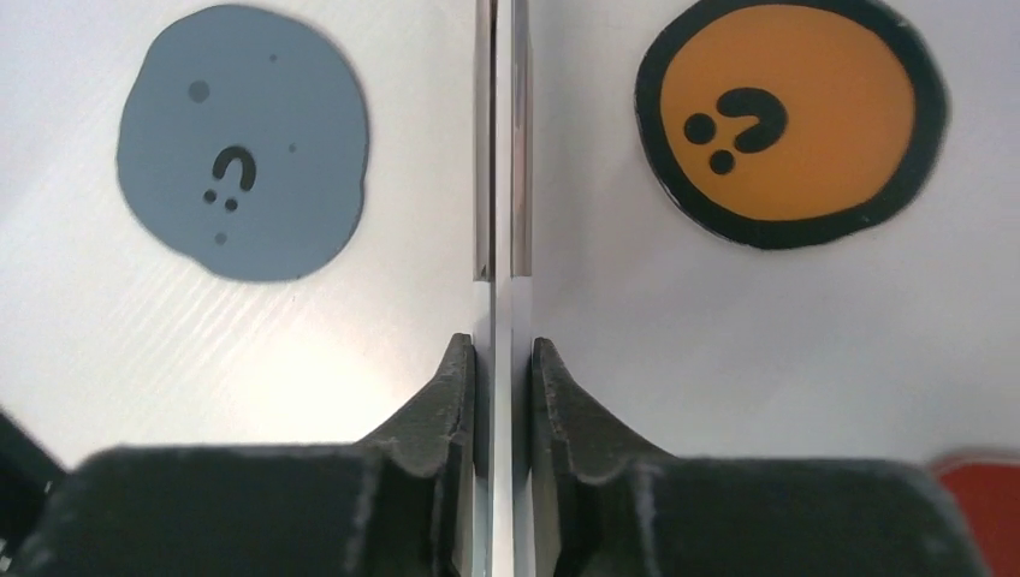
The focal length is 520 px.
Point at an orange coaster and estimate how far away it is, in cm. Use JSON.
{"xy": [792, 93], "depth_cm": 15.6}
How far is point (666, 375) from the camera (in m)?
0.161
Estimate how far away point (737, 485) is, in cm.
3.3
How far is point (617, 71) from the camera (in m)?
0.159
